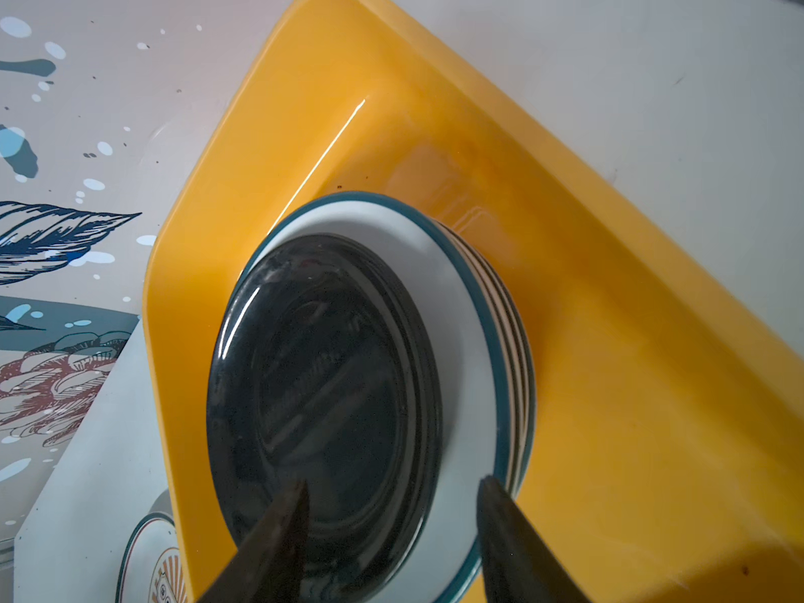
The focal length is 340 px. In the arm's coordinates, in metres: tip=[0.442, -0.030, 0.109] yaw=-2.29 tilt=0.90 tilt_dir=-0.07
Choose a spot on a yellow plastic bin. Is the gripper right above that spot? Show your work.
Yellow plastic bin: at (703, 483)
Spot straight below the gripper: (433, 473)
Offset right in the image ≈ 0.073 m
Offset up in the image ≈ -0.006 m
Image right, in the arm's axes = (cos(yaw), sin(yaw)) = (cos(-2.29), sin(-2.29)) = (-0.659, -0.752)
Image up, in the arm's axes = (-sin(yaw), cos(yaw)) = (0.752, -0.659)
Move = offset right · image right + offset up · image up = 0.073 · (-0.659, -0.752) + (-0.006) · (0.752, -0.659) = (-0.053, -0.051) m
Target = tip + move = (0.442, -0.030) + (-0.053, -0.051) = (0.389, -0.081) m
Distance to move = √((-0.053)² + (-0.051)²) = 0.074 m
Lined up (within 0.02 m)? 0.074 ≥ 0.02, so no
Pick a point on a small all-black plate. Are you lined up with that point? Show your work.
Small all-black plate: at (325, 403)
Spot straight below the gripper: (433, 473)
Offset right in the image ≈ -0.055 m
Offset up in the image ≈ 0.019 m
Image right, in the arm's axes = (cos(yaw), sin(yaw)) = (cos(-2.29), sin(-2.29)) = (-0.659, -0.752)
Image up, in the arm's axes = (-sin(yaw), cos(yaw)) = (0.752, -0.659)
Move = offset right · image right + offset up · image up = -0.055 · (-0.659, -0.752) + 0.019 · (0.752, -0.659) = (0.051, 0.029) m
Target = tip + move = (0.442, -0.030) + (0.051, 0.029) = (0.493, -0.001) m
Distance to move = √(0.051² + 0.029²) = 0.059 m
Lined up (within 0.02 m)? 0.059 ≥ 0.02, so no
